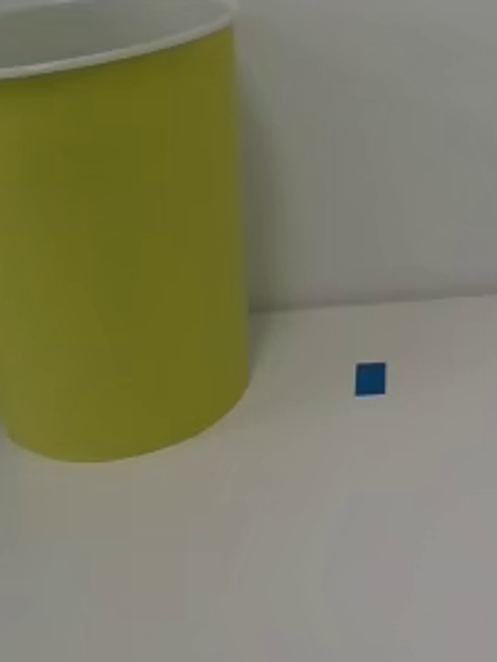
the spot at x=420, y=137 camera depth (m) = 0.63
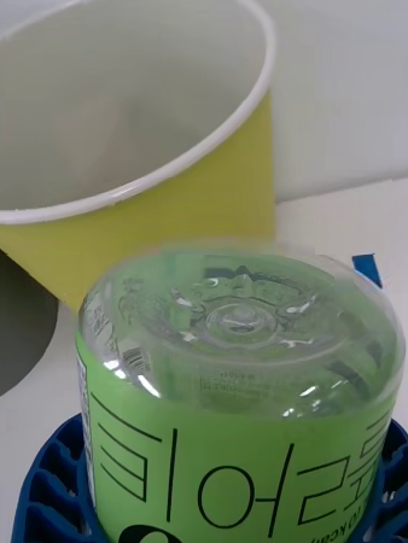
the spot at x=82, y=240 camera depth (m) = 0.21
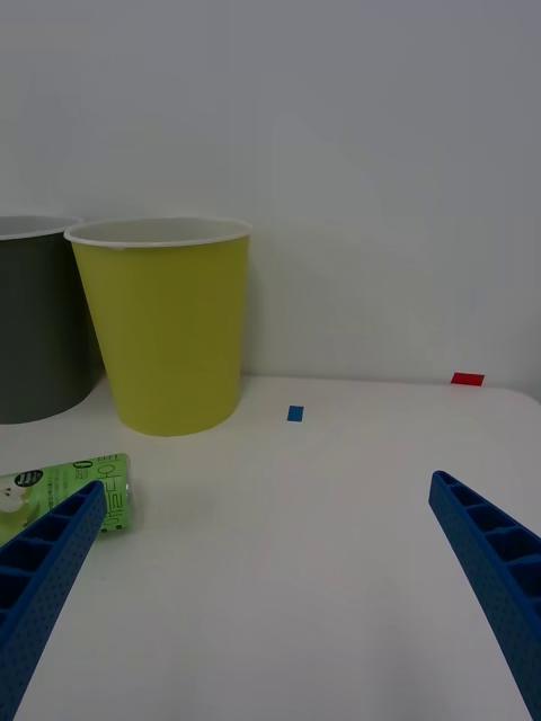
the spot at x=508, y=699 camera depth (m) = 0.27
